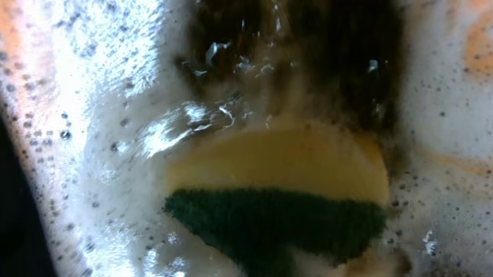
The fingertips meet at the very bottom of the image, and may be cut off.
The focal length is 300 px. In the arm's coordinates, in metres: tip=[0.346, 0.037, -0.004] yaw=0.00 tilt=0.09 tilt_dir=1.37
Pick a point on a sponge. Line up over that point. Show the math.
Sponge: at (279, 185)
Going straight down, the gripper lands at: (277, 274)
Gap right in the image ≈ 0.001 m
Gap up in the image ≈ 0.035 m
Image right, in the arm's axes = (cos(yaw), sin(yaw)) = (cos(0.00), sin(0.00)) = (1.000, 0.000)
Image up, in the arm's axes = (-sin(yaw), cos(yaw)) = (0.000, 1.000)
Move = gap right × image right + gap up × image up = 0.001 × (1.000, 0.000) + 0.035 × (0.000, 1.000) = (0.001, 0.035) m
New position = tip + move = (0.346, 0.037) + (0.001, 0.035) = (0.347, 0.072) m
Length of the move = √(0.001² + 0.035²) = 0.035 m
Lined up to begin with (within 0.02 m)? 0.035 ≥ 0.02, so no
